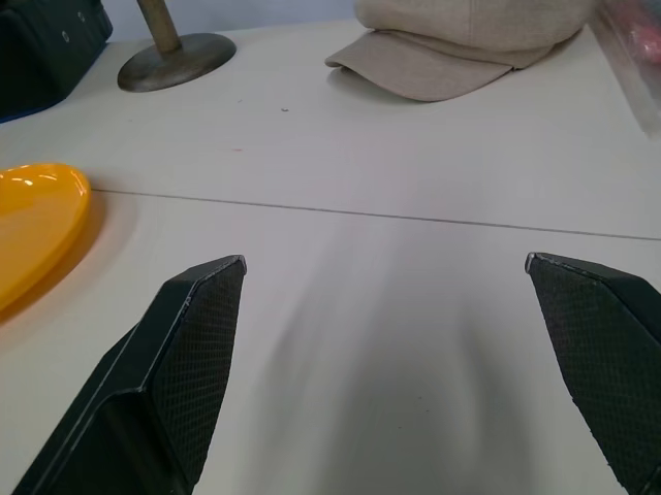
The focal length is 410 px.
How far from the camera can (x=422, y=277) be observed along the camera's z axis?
21.7 cm

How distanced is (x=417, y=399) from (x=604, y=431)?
101mm

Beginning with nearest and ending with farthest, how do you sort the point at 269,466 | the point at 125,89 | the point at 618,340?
the point at 618,340 → the point at 269,466 → the point at 125,89

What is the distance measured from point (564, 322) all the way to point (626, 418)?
2.3 cm

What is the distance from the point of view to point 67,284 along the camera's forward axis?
0.856ft

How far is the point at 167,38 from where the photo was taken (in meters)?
0.52

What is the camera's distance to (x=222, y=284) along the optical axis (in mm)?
85

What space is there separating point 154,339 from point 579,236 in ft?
0.75

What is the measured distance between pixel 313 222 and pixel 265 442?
0.461ft

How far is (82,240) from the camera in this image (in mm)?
292

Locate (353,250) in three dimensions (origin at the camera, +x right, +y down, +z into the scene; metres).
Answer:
(0.017, 0.002, 0.242)

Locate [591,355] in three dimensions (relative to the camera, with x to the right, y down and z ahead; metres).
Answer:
(0.051, 0.021, 0.078)

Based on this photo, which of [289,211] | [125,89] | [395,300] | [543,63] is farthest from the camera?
[125,89]

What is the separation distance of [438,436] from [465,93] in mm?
293

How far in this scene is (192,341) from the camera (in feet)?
0.23

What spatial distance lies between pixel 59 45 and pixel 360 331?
54.6 centimetres

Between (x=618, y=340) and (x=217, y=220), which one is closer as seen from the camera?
(x=618, y=340)

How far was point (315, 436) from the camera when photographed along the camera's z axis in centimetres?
16.5

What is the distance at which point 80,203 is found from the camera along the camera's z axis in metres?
0.29

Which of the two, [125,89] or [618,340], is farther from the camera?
[125,89]

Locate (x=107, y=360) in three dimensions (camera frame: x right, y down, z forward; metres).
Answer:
(-0.033, 0.017, 0.061)

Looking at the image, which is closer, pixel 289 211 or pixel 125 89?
pixel 289 211

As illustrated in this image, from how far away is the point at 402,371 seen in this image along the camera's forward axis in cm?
18.0
